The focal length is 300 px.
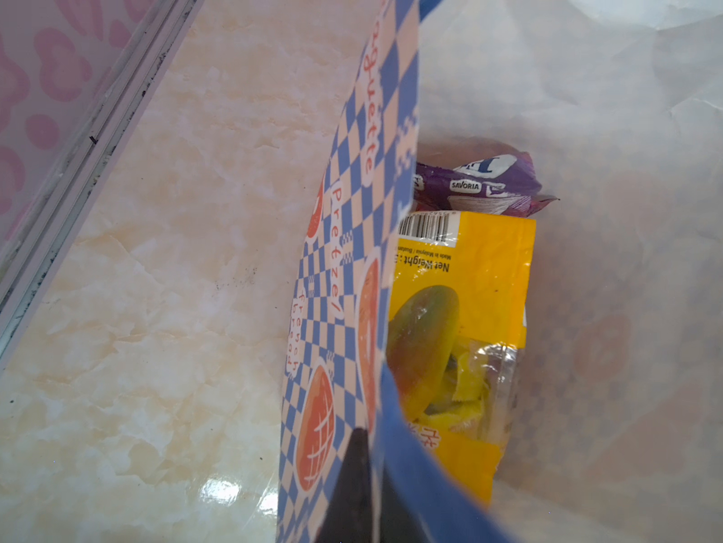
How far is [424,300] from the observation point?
6.94 inches

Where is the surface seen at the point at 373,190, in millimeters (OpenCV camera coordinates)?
(4, -24, 97)

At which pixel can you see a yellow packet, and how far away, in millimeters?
(461,306), 173 millimeters

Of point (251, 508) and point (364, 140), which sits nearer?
point (364, 140)

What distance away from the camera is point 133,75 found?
379 mm

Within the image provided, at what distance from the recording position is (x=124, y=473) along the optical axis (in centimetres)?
27.4

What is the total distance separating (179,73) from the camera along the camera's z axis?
362 millimetres

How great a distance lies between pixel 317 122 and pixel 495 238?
285 millimetres

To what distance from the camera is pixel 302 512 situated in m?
0.136

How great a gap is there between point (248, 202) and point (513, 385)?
303mm

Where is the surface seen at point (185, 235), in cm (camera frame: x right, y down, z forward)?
(-18.4, -3.5, 32.4)

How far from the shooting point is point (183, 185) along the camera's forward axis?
0.335 metres

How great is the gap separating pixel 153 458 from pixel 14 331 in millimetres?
169

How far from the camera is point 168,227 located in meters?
0.323

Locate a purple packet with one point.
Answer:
[485, 183]

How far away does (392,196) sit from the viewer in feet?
0.272

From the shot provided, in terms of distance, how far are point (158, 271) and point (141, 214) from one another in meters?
0.061

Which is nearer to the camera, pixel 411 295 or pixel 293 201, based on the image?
pixel 411 295
